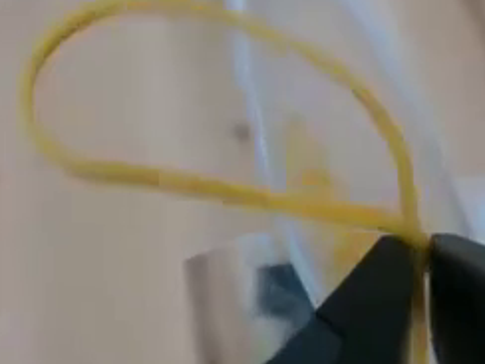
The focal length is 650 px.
**Question:** Please estimate how far the surface at <273, 84> lies from the surface at <287, 1>. Use centimetres.
**Answer:** It comes to 5.3 centimetres.

**Question:** Estimate how far the surface at <169, 293> lies from the surface at <270, 74> in the physical scene. Use centimetres.
**Answer:** Close to 12.2 centimetres.

**Question:** Say which is nearer to the lens: the surface at <462, 356> or the surface at <223, 197>.
**Answer:** The surface at <462, 356> is closer to the camera.

